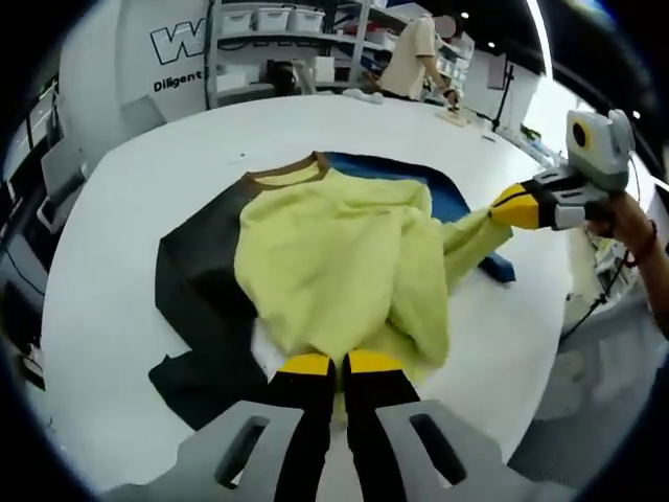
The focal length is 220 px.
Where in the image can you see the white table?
[115,210]

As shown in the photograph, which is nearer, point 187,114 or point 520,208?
point 520,208

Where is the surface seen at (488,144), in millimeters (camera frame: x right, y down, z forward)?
(725, -514, 808)

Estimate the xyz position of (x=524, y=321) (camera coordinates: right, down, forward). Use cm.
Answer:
(23.1, 8.9, 19.5)

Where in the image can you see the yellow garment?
(335,267)

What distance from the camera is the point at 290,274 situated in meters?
0.198

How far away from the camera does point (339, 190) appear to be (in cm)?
29.7

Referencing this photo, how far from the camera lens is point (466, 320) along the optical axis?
193 millimetres

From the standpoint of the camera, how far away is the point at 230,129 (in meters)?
0.476

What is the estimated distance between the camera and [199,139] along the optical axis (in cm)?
42.5

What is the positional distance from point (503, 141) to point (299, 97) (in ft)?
4.490

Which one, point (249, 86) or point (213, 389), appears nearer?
point (213, 389)

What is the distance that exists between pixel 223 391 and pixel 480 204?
46.8 cm

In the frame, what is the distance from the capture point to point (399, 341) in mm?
156

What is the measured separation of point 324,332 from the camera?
11.0cm

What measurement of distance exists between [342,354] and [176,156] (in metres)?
0.519

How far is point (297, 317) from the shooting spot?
0.168 metres

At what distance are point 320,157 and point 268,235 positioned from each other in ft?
0.616

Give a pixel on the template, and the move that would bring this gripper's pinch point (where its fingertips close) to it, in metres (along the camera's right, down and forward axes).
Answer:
(204, 289), offset (-0.120, -0.016, 0.049)

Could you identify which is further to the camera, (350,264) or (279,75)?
(279,75)
